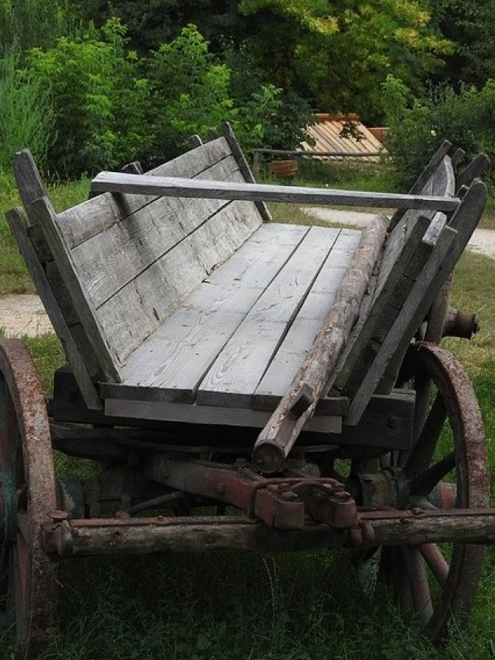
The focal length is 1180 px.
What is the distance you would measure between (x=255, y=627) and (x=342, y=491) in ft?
2.43

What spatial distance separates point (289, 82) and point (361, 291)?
69.7 ft

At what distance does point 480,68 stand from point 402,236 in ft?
60.0

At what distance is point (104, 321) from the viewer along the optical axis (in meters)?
3.24

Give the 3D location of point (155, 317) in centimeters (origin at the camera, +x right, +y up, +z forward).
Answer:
(-29, 4, 375)

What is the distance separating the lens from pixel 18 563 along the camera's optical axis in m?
3.22

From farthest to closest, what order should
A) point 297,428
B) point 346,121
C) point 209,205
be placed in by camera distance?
point 346,121 > point 209,205 > point 297,428

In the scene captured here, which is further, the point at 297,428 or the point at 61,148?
the point at 61,148

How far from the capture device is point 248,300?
422 centimetres

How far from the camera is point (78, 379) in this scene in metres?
3.05

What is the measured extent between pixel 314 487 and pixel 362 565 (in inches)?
44.2

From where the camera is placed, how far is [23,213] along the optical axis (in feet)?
10.1

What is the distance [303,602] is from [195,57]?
14.9 meters

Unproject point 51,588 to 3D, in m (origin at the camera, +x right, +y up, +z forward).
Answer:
(-0.48, -0.63, 2.87)

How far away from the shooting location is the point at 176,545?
2780 mm

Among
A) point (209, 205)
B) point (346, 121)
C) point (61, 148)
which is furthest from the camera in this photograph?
point (346, 121)

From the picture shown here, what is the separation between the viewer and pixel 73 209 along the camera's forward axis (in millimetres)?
3328

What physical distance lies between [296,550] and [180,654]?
537mm

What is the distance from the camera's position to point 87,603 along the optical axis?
3.43 m

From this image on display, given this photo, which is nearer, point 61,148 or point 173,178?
point 173,178

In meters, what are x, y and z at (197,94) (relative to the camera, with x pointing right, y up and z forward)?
(-0.73, 3.45, 17.27)

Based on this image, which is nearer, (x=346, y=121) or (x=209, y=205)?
(x=209, y=205)

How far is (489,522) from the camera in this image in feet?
9.93
